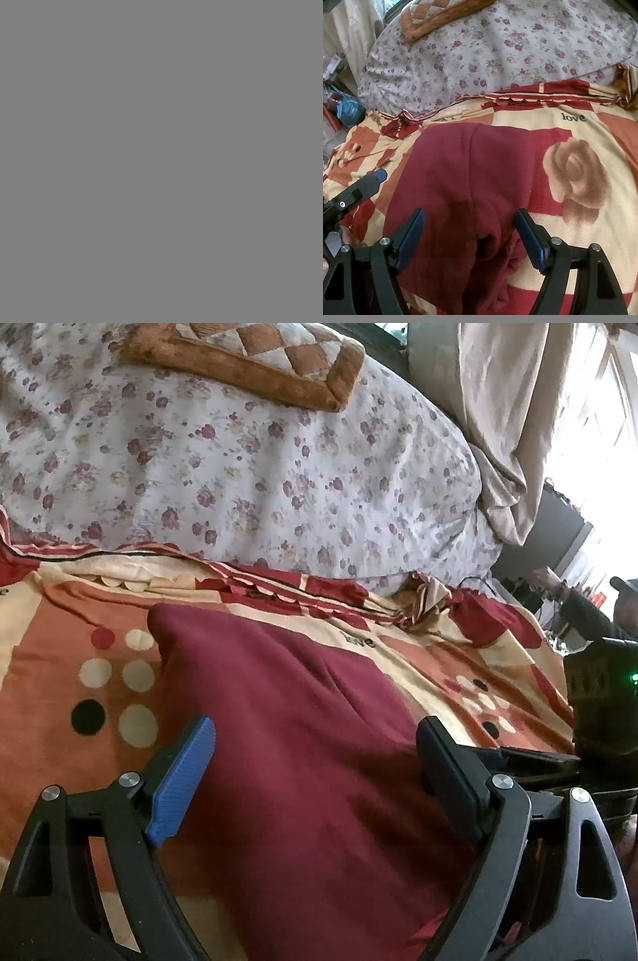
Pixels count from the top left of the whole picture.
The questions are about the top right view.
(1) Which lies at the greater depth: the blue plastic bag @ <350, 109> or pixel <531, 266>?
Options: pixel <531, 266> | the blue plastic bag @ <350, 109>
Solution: the blue plastic bag @ <350, 109>
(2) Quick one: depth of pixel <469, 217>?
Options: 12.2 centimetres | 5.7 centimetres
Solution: 12.2 centimetres
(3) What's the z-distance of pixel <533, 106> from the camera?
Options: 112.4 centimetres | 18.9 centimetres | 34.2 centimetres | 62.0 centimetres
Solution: 34.2 centimetres
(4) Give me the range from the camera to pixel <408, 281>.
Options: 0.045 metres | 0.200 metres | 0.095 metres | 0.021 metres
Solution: 0.095 metres
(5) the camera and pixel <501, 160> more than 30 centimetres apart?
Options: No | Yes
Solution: No
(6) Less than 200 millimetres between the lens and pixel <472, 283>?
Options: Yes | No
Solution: Yes
